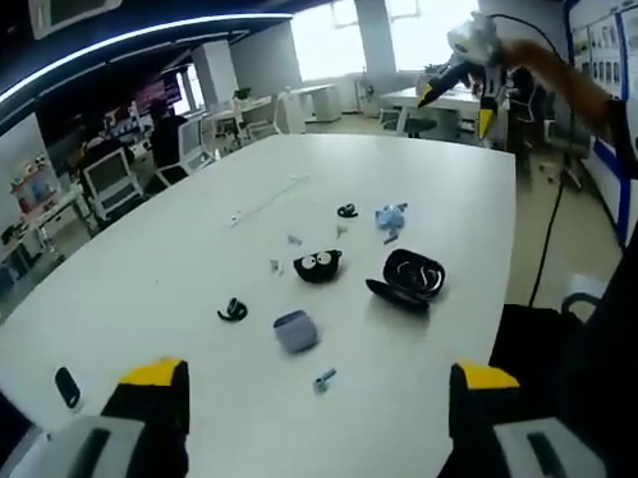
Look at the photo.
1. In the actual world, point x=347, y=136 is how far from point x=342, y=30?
About 4.70 m
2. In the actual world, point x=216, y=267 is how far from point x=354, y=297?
About 0.28 m
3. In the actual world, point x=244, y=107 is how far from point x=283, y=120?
About 0.63 m
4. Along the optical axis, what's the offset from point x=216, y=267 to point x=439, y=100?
About 1.38 m
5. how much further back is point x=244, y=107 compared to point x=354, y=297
About 3.19 m
